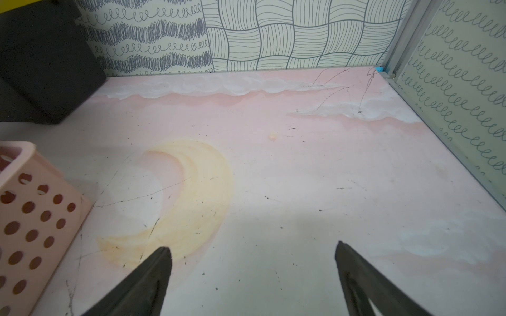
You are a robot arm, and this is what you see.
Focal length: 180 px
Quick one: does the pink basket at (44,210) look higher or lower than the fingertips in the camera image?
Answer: Higher
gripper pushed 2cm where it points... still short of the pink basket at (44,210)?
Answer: Yes
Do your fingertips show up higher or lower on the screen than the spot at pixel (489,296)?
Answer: Higher
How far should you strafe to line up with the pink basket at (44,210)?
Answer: Left: 0.174m
